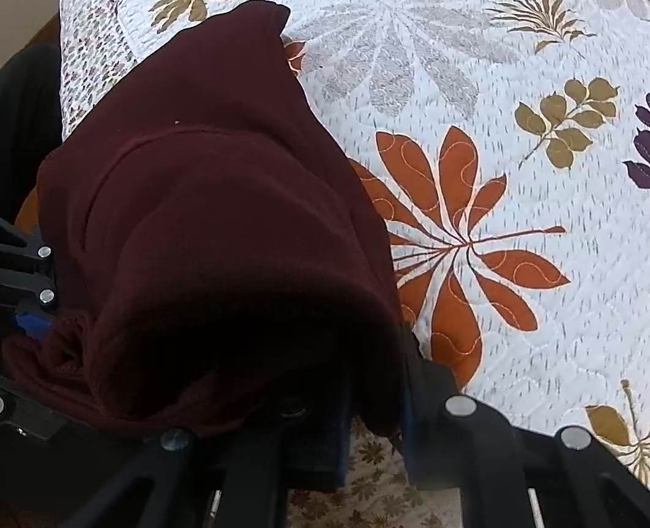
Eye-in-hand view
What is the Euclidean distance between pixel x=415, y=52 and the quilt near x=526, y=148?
Approx. 4.4 inches

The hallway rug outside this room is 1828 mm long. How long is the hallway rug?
1828 mm

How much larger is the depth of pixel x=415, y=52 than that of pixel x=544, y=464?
Approx. 7.1 inches

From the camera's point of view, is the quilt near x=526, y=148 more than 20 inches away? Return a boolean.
False

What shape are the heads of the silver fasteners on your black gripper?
Round

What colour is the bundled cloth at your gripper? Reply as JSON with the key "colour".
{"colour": "maroon"}

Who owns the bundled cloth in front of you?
I can't tell from the photo who owns the cloth.

